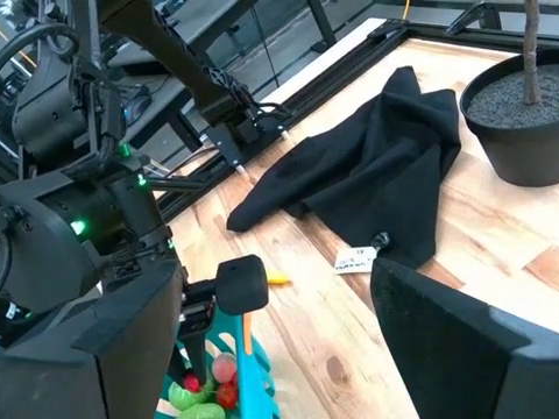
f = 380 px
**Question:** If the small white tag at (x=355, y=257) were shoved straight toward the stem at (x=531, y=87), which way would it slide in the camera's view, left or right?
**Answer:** right

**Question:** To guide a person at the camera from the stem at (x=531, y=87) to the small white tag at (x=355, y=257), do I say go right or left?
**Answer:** left

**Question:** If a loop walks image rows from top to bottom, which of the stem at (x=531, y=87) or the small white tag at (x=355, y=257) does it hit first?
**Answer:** the stem

